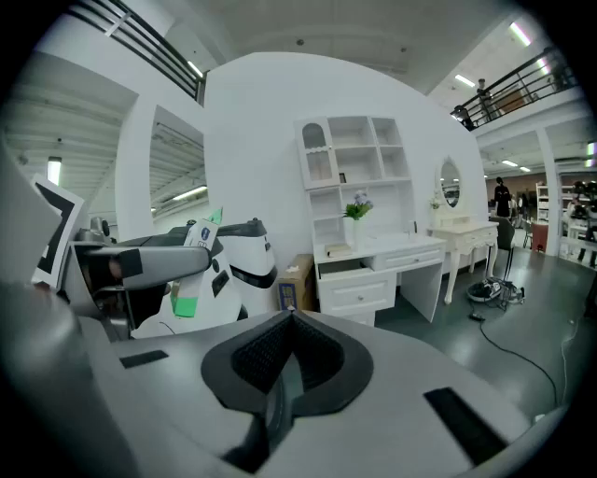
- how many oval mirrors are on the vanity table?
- There is one oval mirror on the vanity table.
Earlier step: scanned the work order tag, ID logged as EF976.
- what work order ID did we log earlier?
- EF976
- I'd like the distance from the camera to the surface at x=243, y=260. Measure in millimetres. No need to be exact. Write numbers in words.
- nine hundred sixteen millimetres
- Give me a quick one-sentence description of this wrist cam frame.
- A fisheye view over a grey gripper shows a large indoor space with a white desk and shelf unit, a cream vanity table, white robot-like equipment on the left and a cable on the dark floor.
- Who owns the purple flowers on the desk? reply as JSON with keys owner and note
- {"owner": null, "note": "can't tell who owns the flowers from a photo"}
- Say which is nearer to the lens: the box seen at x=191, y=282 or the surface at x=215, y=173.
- the box seen at x=191, y=282
